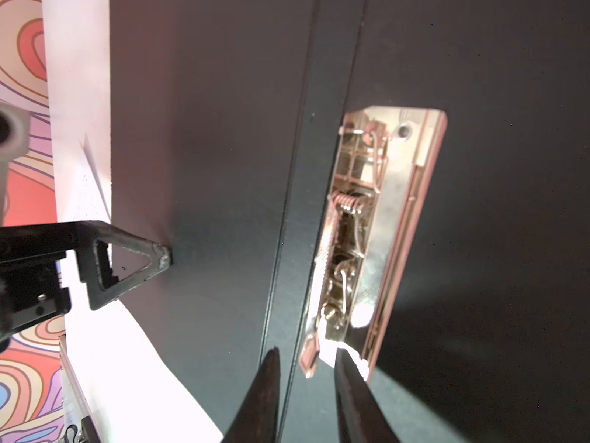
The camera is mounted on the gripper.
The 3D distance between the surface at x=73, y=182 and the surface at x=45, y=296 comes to 24.4cm.
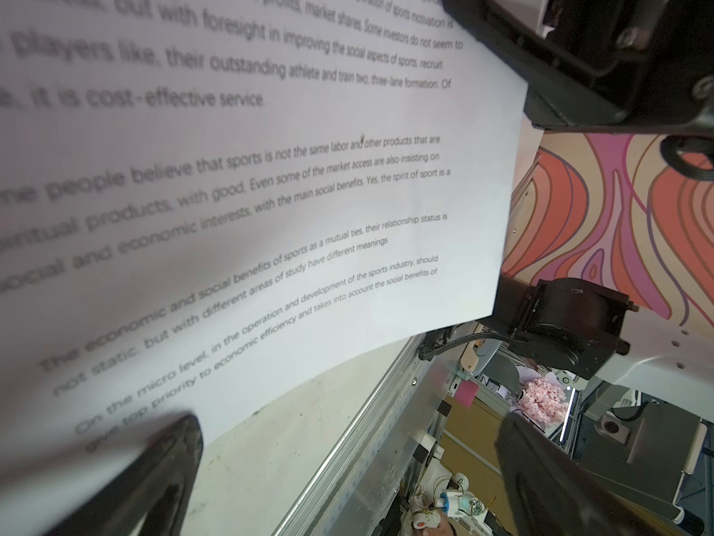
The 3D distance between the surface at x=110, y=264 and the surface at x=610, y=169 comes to 64.4cm.
